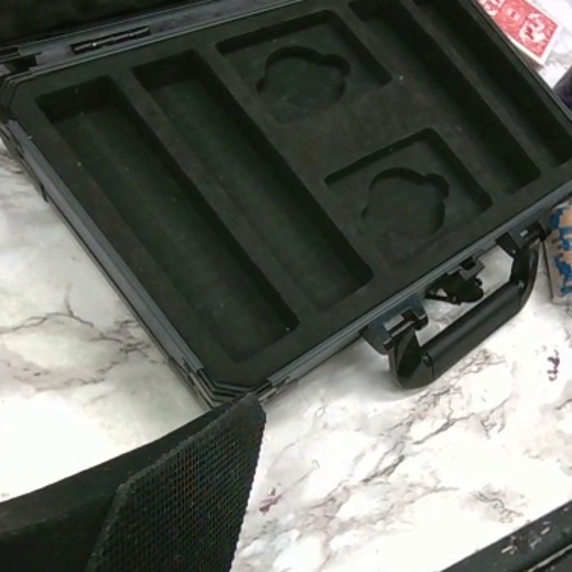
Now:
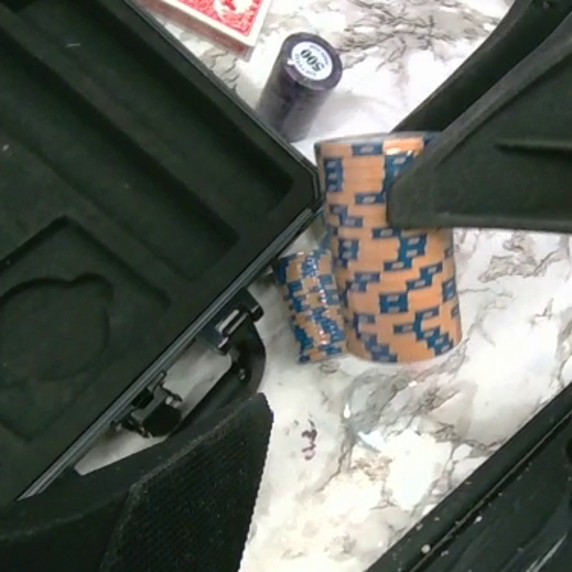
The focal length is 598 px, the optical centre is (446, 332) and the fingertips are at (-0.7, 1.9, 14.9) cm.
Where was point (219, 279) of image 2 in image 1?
[527, 197]
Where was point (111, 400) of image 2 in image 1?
[447, 257]
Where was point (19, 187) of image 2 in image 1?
[406, 103]
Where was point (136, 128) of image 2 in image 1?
[480, 85]
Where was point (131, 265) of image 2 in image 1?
[469, 172]
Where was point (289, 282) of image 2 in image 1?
[561, 227]
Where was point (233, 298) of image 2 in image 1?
[536, 213]
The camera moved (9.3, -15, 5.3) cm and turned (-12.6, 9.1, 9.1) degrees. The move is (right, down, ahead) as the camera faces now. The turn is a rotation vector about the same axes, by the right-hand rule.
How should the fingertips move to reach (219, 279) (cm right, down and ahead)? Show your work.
Match in image 1: (527, 197)
Lens distortion: small
Without the rotation = (527, 197) rotated by (12.6, -9.1, -9.1) degrees = (399, 46)
Shift in y = 46 - 279 = -233 px
Pixels from centre = 46 - 332 = -286 px
Depth = (focal length * move down - pixels from centre * move ahead) / shift = (598 * (-15) - (-286) * 5.3) / (-233) = (-8970 - (-1515.8)) / (-233) = -7454.2 / (-233) = 32.0 cm
Right of the camera = (x - centre x) * depth / focal length = (219 - 446) * 32.0 / 598 = -12.1 cm
Down from the camera = (y - centre y) * depth / focal length = (279 - 332) * 32.0 / 598 = -2.8 cm
Offset = (right, down, depth) - fingertips = (-12.1, -2.8, 32.0) - (-0.7, 1.9, 14.9) = (-11.4, -4.7, 17.1) cm
If I closed now, would that point be between the fingertips? no
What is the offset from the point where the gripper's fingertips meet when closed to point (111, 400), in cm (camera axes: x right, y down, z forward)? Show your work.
Match in image 1: (447, 257)
Lens distortion: small
Without the rotation = (447, 257) rotated by (12.6, -9.1, -9.1) degrees = (325, 124)
Shift in y = 124 - 400 = -276 px
Pixels from centre = 124 - 332 = -208 px
Depth = (focal length * move down - pixels from centre * move ahead) / shift = (598 * (-15) - (-208) * 5.3) / (-276) = (-8970 - (-1102.4)) / (-276) = -7867.6 / (-276) = 28.5 cm
Right of the camera = (x - centre x) * depth / focal length = (111 - 446) * 28.5 / 598 = -16.0 cm
Down from the camera = (y - centre y) * depth / focal length = (400 - 332) * 28.5 / 598 = 3.2 cm
Offset = (right, down, depth) - fingertips = (-16.0, 3.2, 28.5) - (-0.7, 1.9, 14.9) = (-15.3, 1.3, 13.6) cm
If I closed now, would that point be between the fingertips? no
